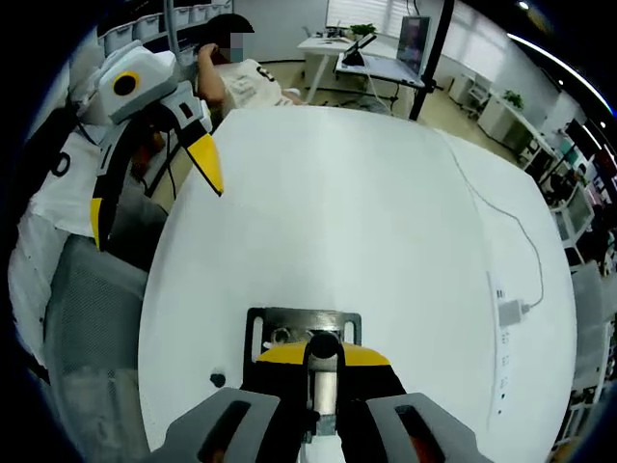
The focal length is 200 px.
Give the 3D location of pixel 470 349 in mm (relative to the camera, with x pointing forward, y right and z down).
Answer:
(216, 230, 155)

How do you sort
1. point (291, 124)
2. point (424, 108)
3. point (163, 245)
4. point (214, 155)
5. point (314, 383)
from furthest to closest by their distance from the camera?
point (424, 108), point (291, 124), point (163, 245), point (314, 383), point (214, 155)

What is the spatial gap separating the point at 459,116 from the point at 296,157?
147.92 inches

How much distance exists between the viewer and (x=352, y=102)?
197.1 cm

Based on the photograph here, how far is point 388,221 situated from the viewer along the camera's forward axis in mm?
299

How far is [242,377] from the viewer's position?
0.194 m

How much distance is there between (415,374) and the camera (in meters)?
0.205

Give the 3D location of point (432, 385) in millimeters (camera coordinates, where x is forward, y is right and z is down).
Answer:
(197, 152, 186)

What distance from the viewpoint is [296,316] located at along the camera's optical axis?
191mm

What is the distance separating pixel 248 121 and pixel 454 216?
19.54 inches

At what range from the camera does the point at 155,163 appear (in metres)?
1.095

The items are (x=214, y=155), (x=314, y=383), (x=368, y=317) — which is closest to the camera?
(x=214, y=155)

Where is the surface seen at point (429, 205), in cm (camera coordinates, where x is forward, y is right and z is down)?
(32.1, 19.7, -7.3)

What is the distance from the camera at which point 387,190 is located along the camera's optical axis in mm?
327

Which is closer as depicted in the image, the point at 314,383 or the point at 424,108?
the point at 314,383

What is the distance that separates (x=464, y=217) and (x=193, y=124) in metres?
0.430

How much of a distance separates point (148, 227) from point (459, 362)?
58.0 centimetres

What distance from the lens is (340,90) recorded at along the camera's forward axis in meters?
2.084

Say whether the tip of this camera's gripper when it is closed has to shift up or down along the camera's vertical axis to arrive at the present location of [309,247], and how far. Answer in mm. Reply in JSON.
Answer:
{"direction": "up", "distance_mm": 61}

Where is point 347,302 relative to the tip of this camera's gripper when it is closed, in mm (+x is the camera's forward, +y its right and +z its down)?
(118, 31, 6)

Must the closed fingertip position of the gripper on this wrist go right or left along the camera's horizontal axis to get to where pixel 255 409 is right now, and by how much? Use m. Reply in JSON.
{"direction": "left", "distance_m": 0.023}

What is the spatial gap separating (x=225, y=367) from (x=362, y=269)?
0.217 meters

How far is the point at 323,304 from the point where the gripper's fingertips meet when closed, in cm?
11.5

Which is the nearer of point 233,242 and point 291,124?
point 233,242

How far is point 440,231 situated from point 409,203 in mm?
72

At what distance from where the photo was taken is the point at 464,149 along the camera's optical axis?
0.434 meters
